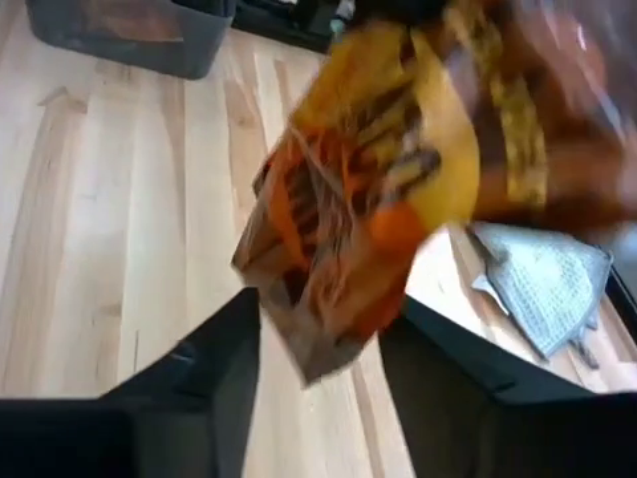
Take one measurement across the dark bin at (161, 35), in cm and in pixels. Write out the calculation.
True size ≈ 17.6 cm
Opposite edges: (41, 39), (220, 39)
Size in pixels = 220 - 41 = 179 px
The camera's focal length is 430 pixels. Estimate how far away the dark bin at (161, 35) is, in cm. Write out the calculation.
Depth = focal length · true size / size in pixels = 430 · 17.6 / 179 = 42.3 cm
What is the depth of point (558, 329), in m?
0.457
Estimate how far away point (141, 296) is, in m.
0.319
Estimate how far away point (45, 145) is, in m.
0.361
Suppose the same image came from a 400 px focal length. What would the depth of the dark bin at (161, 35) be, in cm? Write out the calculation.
Depth = focal length · true size / size in pixels = 400 · 17.6 / 179 = 39.3 cm
